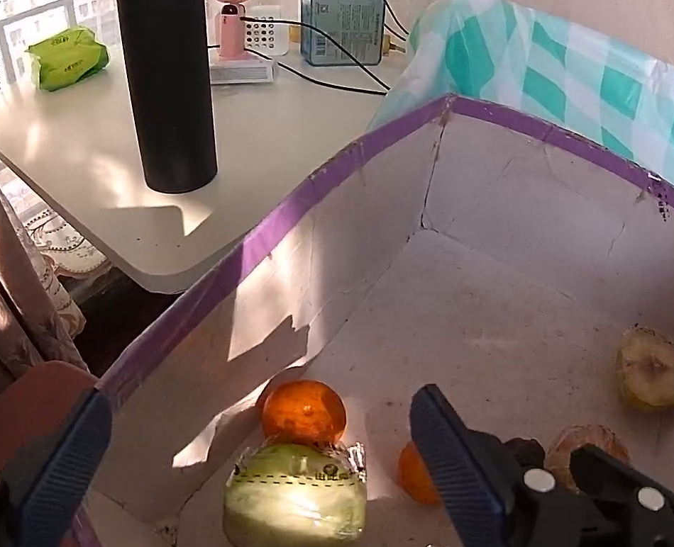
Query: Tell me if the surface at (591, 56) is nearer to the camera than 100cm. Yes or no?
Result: Yes.
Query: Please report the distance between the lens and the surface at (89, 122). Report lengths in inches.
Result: 17.8in.
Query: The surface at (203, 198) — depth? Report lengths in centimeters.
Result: 34.5cm.
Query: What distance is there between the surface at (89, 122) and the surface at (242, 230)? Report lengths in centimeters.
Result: 30.6cm.
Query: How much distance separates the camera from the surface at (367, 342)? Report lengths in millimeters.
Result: 273mm.
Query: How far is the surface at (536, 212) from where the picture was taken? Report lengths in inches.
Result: 11.7in.
